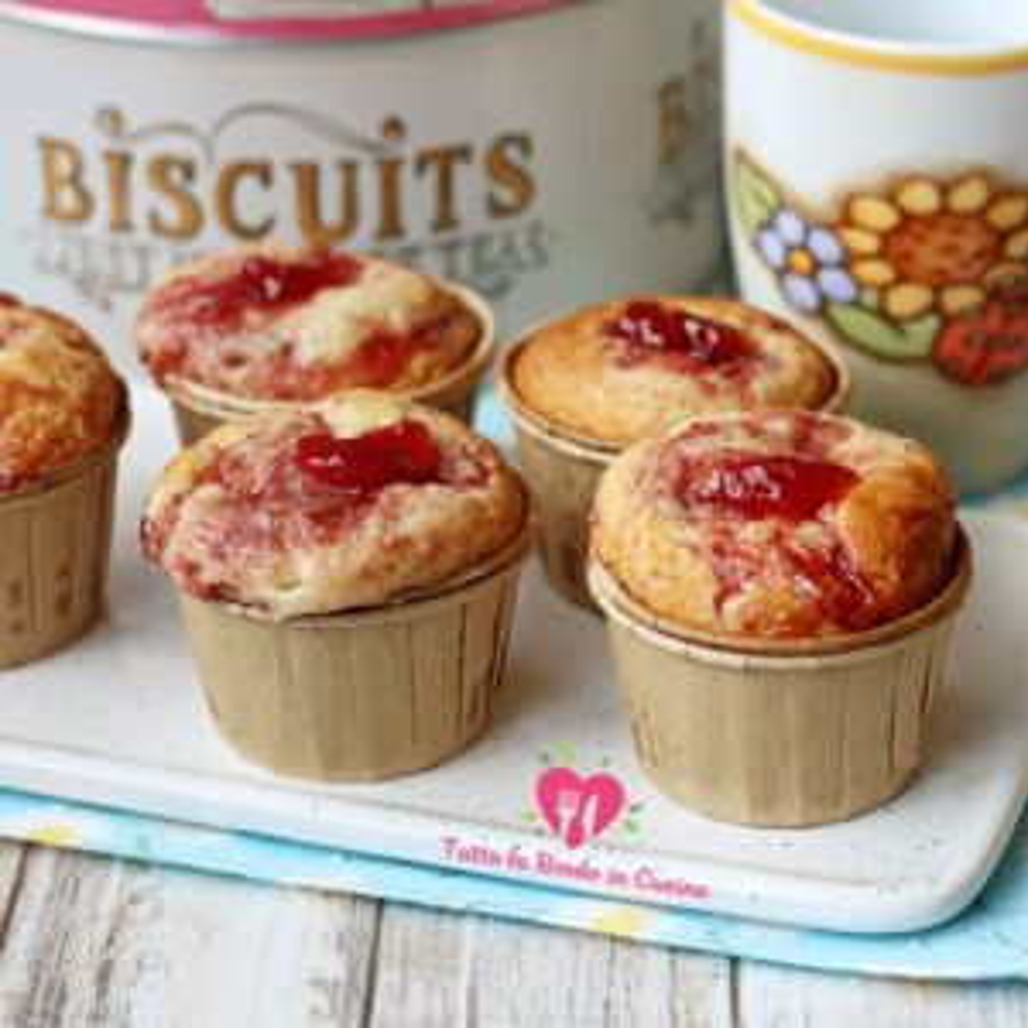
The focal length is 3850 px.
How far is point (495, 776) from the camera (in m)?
0.688
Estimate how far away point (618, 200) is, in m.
0.841
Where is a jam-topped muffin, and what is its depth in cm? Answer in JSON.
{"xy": [330, 505], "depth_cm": 66.9}
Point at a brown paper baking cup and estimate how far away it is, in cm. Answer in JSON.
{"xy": [779, 711], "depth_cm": 66.5}
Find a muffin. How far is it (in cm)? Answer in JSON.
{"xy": [779, 611], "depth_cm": 65.5}
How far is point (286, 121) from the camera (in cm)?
79.3
